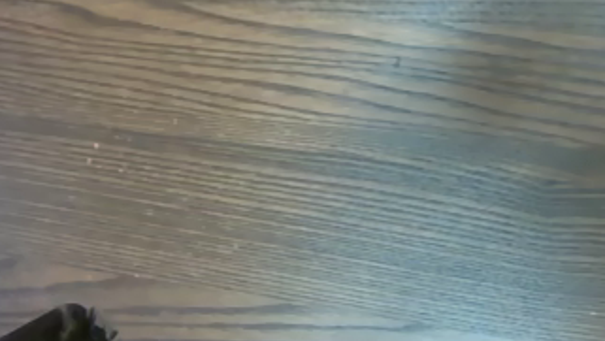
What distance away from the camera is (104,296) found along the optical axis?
0.405 meters

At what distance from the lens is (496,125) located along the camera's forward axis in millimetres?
290

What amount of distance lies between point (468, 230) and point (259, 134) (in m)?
0.122

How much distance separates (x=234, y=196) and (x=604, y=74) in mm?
206

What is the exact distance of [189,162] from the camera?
14.05 inches

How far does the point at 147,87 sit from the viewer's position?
35.2 centimetres

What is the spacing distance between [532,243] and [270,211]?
142 millimetres

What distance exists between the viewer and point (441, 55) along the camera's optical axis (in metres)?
0.290

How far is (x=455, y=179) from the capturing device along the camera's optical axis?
0.305 m

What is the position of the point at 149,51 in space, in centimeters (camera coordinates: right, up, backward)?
(-8.1, 6.5, -34.5)

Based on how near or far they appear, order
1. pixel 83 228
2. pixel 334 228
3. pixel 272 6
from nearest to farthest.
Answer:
1. pixel 272 6
2. pixel 334 228
3. pixel 83 228

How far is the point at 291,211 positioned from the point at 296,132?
0.147 feet

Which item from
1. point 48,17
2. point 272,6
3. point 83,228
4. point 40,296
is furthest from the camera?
point 40,296

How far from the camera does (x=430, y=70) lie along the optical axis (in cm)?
29.4

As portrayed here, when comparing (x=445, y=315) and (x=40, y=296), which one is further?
(x=40, y=296)

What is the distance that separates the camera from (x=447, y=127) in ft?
0.981

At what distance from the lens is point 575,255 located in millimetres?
295

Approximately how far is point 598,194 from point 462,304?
0.305 ft

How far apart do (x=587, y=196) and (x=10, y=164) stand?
33.1 centimetres

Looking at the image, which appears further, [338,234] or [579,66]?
[338,234]

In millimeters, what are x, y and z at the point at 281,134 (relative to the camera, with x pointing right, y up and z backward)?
(-10, 19, -332)

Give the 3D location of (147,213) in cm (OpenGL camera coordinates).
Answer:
(-8.6, -2.4, -37.6)

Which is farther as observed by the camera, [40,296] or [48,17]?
[40,296]
